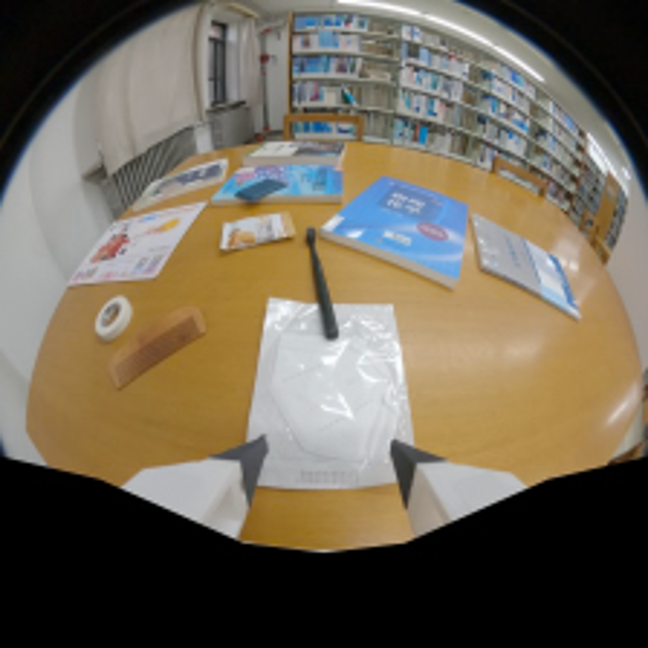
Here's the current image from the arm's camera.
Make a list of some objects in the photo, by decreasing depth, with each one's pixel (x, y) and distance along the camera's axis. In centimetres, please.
wooden chair: [290, 120], 87.0 cm
magazine: [212, 172], 52.7 cm
blue book: [305, 183], 45.0 cm
blue book: [418, 229], 36.3 cm
magazine: [140, 247], 36.2 cm
small snack packet: [261, 229], 35.3 cm
black toothbrush: [325, 302], 27.0 cm
brown wooden comb: [180, 328], 25.5 cm
white mask package: [328, 415], 20.6 cm

